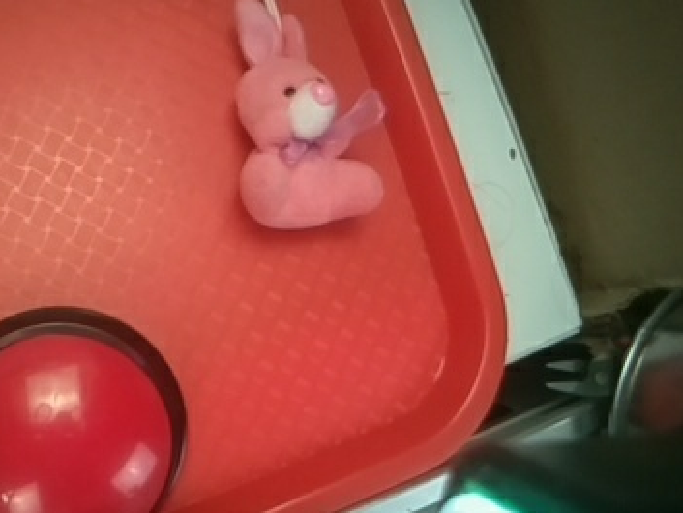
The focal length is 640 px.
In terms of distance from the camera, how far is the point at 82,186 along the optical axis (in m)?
0.225

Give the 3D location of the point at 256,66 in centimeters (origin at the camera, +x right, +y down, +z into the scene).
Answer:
(-3.0, -7.0, 23.8)

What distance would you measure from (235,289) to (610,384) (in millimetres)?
150

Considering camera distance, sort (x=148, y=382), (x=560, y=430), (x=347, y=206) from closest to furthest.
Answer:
(x=148, y=382) → (x=347, y=206) → (x=560, y=430)

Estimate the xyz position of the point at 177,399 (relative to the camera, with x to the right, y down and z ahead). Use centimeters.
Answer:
(-5.7, 5.0, 21.8)

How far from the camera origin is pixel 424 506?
0.816ft

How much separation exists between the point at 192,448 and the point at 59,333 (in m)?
0.069

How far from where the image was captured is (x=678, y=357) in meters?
0.259

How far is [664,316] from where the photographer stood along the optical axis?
0.265 m

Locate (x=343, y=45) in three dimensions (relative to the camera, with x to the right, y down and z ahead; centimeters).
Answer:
(0.1, -8.6, 27.1)

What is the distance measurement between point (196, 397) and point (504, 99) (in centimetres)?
18.5

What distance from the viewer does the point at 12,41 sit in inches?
8.77

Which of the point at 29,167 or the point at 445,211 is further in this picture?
the point at 445,211

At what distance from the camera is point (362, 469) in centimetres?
23.9

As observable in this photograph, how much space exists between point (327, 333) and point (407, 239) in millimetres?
51

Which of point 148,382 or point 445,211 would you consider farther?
point 445,211

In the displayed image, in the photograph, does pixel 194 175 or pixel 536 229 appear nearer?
pixel 194 175

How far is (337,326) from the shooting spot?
0.836 ft

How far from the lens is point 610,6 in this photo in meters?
0.263

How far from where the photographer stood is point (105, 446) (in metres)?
0.183

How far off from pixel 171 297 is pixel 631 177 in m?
0.186

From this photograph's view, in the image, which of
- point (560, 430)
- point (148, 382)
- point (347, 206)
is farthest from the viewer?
point (560, 430)

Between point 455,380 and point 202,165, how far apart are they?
0.430 feet
